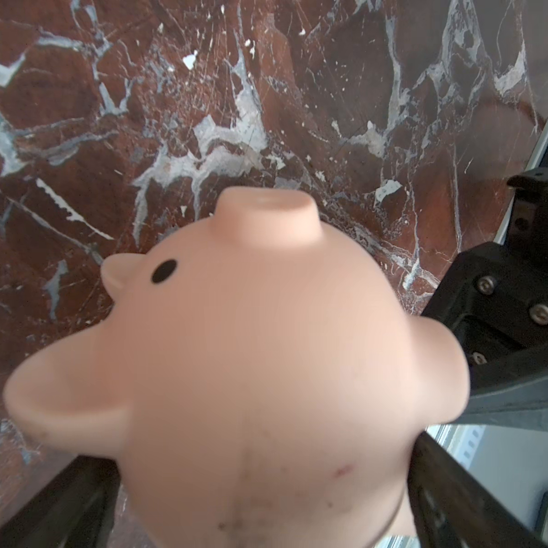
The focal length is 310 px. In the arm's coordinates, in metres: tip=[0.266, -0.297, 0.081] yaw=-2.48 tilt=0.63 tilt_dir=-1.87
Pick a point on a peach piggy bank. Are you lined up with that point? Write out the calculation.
Peach piggy bank: pixel (257, 383)
Spot straight below the gripper: (263, 446)
Offset right in the image ≈ -0.015 m
Offset up in the image ≈ 0.032 m
Image right, in the arm's axes = (cos(yaw), sin(yaw)) = (cos(-2.48), sin(-2.48)) = (-0.789, -0.614)
Image up, in the arm's axes = (-sin(yaw), cos(yaw)) = (0.614, -0.789)
Move = offset right · image right + offset up · image up = -0.015 · (-0.789, -0.614) + 0.032 · (0.614, -0.789) = (0.031, -0.016) m
New position = tip + move = (0.266, -0.297) + (0.031, -0.016) = (0.297, -0.313) m
Distance to move = √(0.031² + (-0.016)²) = 0.035 m
Lined up (within 0.02 m)? 0.035 ≥ 0.02, so no
